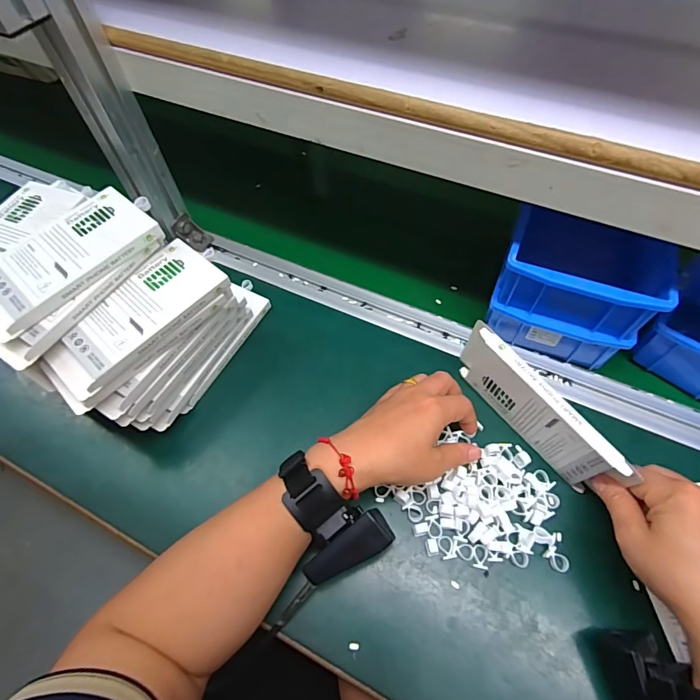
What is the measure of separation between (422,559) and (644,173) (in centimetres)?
32.3

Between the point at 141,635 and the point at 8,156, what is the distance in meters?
0.71

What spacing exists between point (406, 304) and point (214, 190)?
302 mm

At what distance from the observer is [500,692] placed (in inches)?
11.94

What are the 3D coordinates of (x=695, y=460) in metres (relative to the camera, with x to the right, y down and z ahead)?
(0.314, 0.101, 0.381)

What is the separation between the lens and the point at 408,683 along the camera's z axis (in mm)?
308

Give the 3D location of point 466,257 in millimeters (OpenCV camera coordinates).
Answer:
(152, -119, 543)

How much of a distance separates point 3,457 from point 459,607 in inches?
17.16

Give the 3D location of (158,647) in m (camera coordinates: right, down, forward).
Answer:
(-0.124, 0.193, 0.271)

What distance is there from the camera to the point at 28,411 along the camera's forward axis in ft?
1.38

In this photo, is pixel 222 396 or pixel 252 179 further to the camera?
pixel 252 179

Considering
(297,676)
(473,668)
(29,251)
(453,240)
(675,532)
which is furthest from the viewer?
(453,240)

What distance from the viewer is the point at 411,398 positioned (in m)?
0.35

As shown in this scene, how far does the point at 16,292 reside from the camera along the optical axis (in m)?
0.33

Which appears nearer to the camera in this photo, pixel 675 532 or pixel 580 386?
pixel 675 532

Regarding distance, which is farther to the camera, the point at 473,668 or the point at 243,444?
the point at 243,444

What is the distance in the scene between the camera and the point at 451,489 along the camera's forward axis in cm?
36.6

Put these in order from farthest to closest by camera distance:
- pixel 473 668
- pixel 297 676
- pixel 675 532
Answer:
pixel 297 676 > pixel 473 668 > pixel 675 532

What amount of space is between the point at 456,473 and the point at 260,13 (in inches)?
21.55

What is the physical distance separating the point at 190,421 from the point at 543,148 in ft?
1.25

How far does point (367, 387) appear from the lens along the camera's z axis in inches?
16.74

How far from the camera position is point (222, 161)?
0.56 metres

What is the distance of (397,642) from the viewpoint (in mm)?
321
